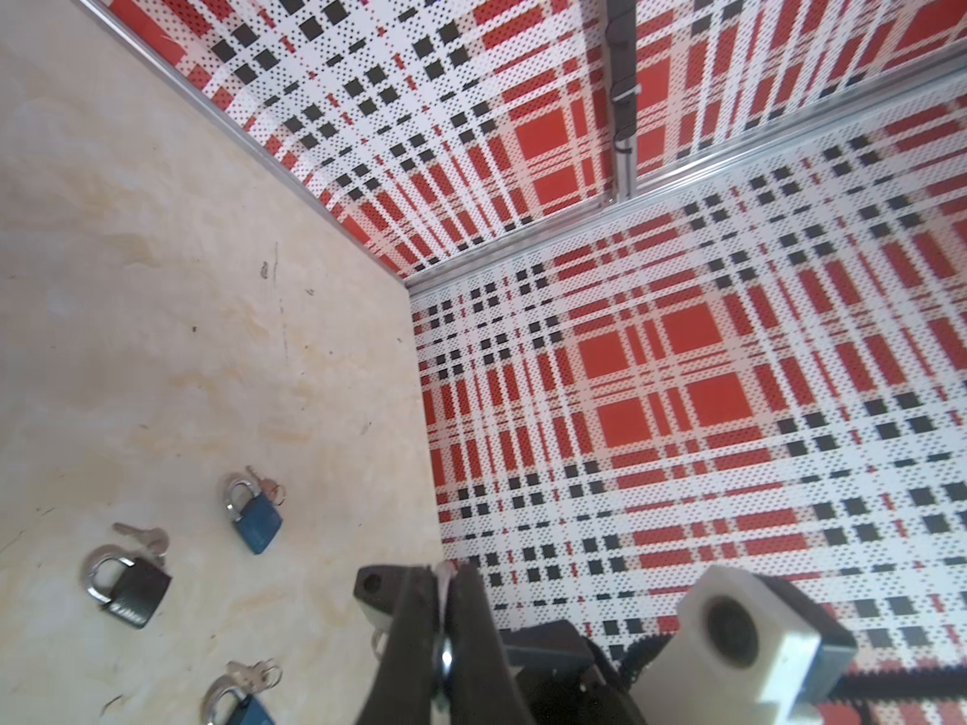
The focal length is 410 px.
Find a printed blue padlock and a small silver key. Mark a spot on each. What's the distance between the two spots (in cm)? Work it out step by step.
Printed blue padlock: pixel (257, 519), depth ≈ 36.4 cm
Small silver key: pixel (257, 675), depth ≈ 33.7 cm
Difference across the image ≈ 11.1 cm
Depth difference = 36.4 - 33.7 = 2.7 cm
Straight-line distance = sqrt(difference across the image^2 + depth difference^2) = sqrt(11.1^2 + 2.7^2) = 11.4 cm
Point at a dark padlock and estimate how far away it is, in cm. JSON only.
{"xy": [132, 600], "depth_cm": 26.5}
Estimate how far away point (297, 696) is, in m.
0.367
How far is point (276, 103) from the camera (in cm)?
53.2
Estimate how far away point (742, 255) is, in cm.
66.4
